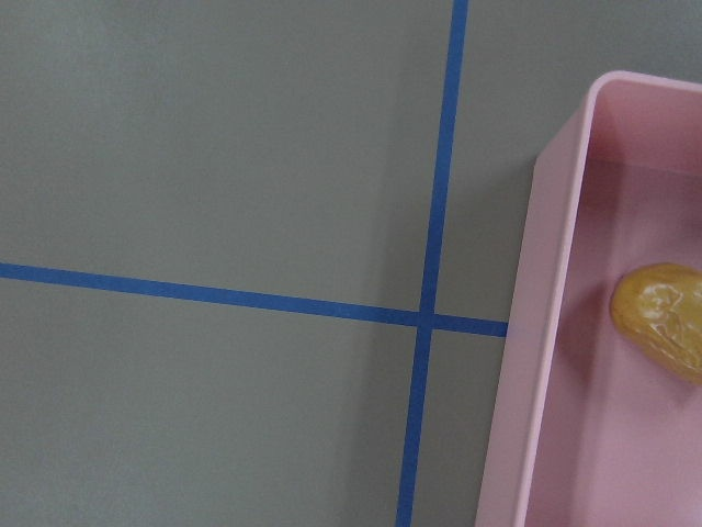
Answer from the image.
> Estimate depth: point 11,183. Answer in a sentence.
I'd say 35.2 centimeters.
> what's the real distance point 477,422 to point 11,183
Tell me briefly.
Around 35.6 centimeters.
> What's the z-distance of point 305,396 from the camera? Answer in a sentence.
I'd say 33.9 centimeters.
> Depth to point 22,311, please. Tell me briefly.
34.8 centimeters.
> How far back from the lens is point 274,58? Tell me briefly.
About 34.9 centimeters.
